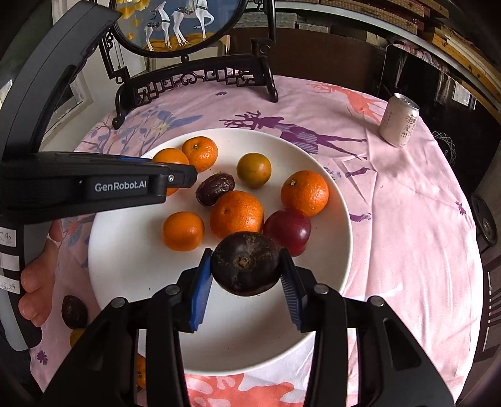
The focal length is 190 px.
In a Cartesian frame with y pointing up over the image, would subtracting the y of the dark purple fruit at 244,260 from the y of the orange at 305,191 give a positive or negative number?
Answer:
positive
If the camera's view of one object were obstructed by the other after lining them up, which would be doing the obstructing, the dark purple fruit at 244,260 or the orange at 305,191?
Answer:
the dark purple fruit
